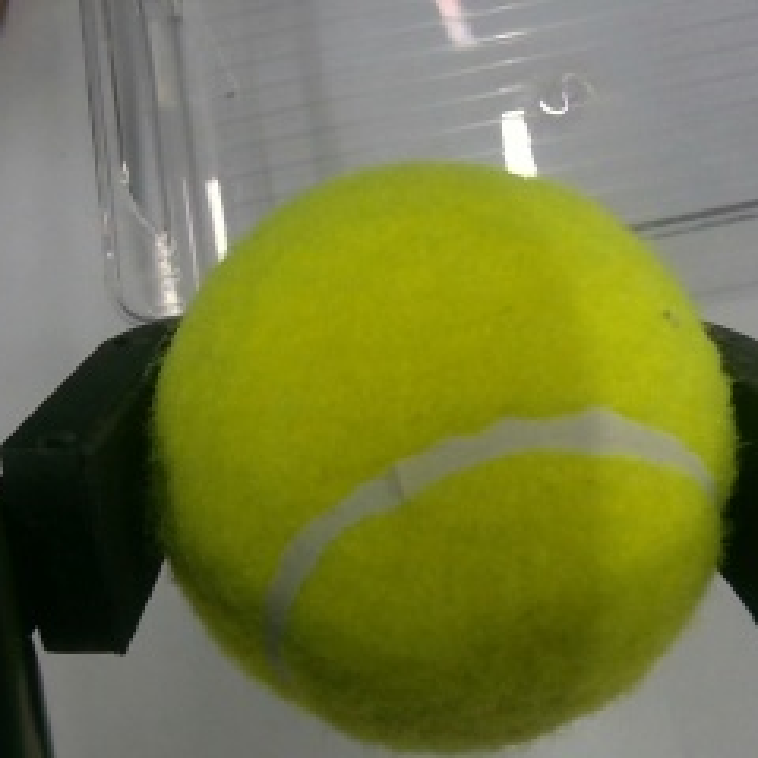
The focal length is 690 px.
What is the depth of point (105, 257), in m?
0.23
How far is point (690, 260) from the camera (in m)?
0.22
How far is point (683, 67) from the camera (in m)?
0.23
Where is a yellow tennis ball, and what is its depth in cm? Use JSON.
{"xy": [443, 431], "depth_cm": 6.3}
